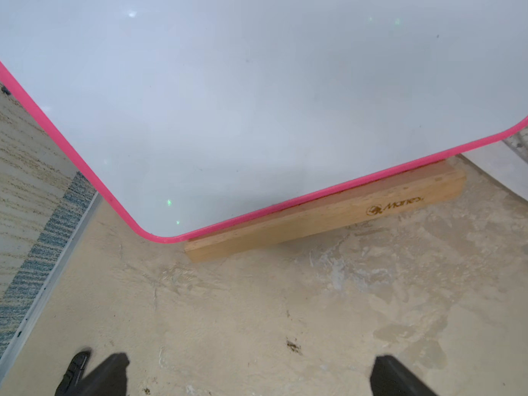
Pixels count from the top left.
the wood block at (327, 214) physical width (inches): 1
